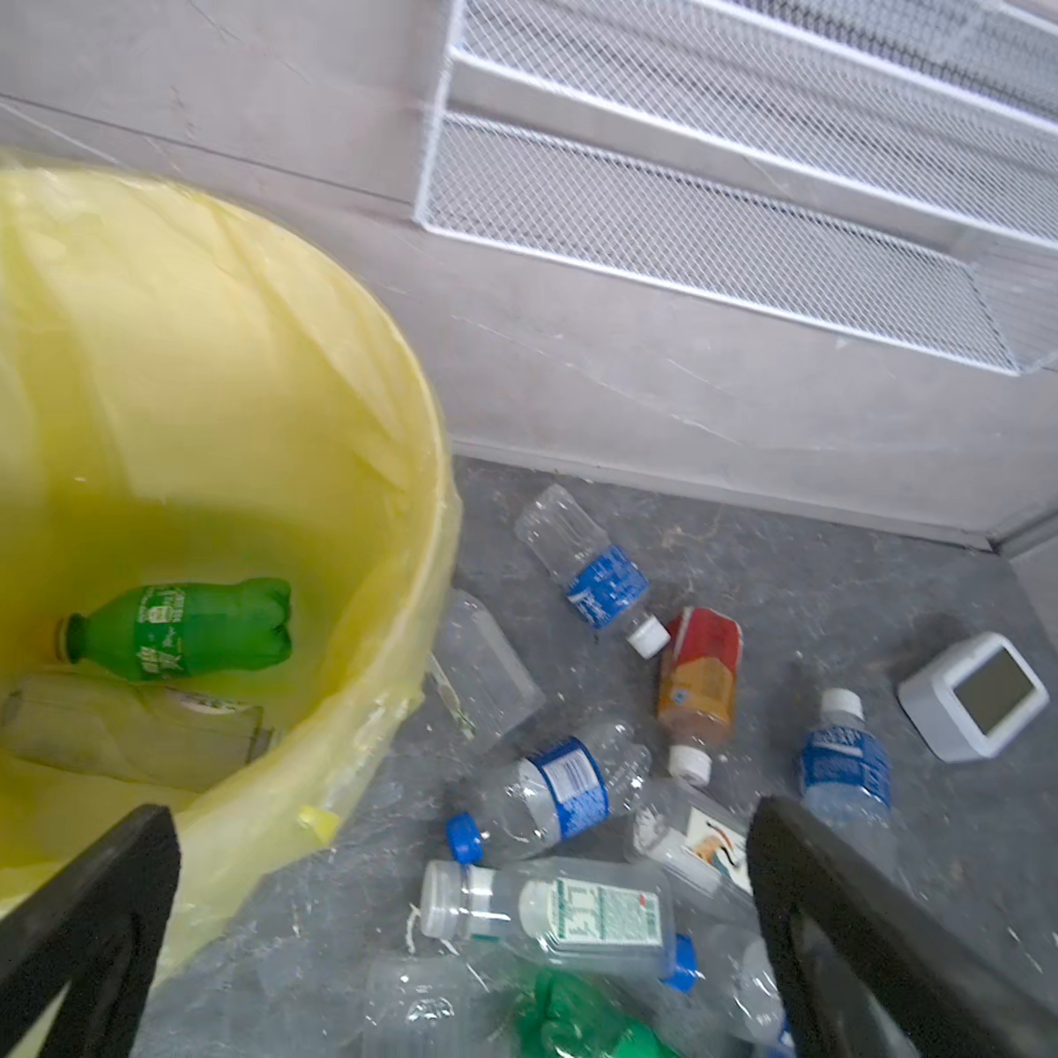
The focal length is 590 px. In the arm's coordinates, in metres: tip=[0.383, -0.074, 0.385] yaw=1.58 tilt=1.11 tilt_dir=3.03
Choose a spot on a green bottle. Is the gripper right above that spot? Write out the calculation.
Green bottle: at (175, 629)
Spot straight below the gripper: (326, 934)
Gap right in the image ~ -0.119 m
Gap up in the image ~ 0.147 m
Image right, in the arm's axes = (cos(yaw), sin(yaw)) = (cos(1.58), sin(1.58)) = (-0.009, 1.000)
Image up, in the arm's axes = (-sin(yaw), cos(yaw)) = (-1.000, -0.009)
Move = gap right * image right + gap up * image up = -0.119 * (-0.009, 1.000) + 0.147 * (-1.000, -0.009) = (-0.146, -0.120) m
Target = tip + move = (0.383, -0.074) + (-0.146, -0.120) = (0.237, -0.194) m
Distance to move = sqrt((-0.146)**2 + (-0.120)**2) = 0.189 m
Lined up (within 0.02 m)? 0.189 >= 0.02, so no
